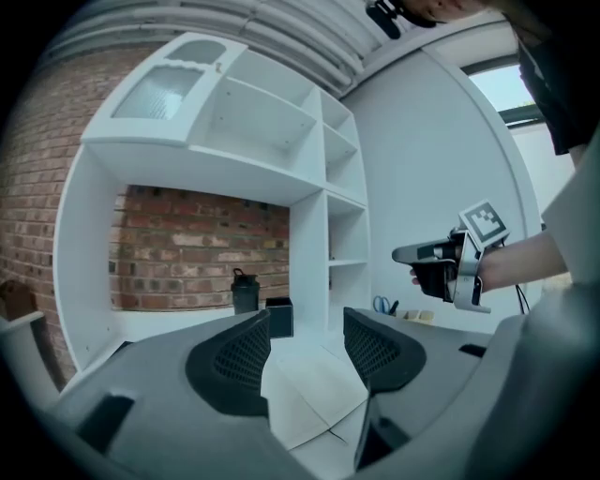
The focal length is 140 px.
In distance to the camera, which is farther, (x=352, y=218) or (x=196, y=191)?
(x=352, y=218)

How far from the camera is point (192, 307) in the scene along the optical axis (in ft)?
1.395

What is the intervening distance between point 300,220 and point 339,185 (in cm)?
35.3

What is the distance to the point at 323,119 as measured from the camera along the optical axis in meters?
0.705

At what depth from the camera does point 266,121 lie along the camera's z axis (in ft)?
1.508

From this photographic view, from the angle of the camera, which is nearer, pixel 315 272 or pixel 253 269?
pixel 315 272

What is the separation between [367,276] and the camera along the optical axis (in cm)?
57.5

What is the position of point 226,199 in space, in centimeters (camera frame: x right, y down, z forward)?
(-31.9, -17.2, 53.3)

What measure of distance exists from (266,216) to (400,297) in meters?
0.882

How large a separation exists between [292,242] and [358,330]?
53.0 cm

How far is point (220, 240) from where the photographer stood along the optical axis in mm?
514

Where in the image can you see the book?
[314, 389]

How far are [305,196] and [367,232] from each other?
1.032 ft

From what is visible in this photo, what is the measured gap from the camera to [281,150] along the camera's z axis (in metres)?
0.630

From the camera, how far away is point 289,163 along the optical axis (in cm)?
62.5

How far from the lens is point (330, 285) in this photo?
2.467 ft

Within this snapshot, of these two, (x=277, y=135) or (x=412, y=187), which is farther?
(x=412, y=187)

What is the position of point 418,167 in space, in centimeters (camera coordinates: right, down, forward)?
(68.1, -43.4, 64.7)
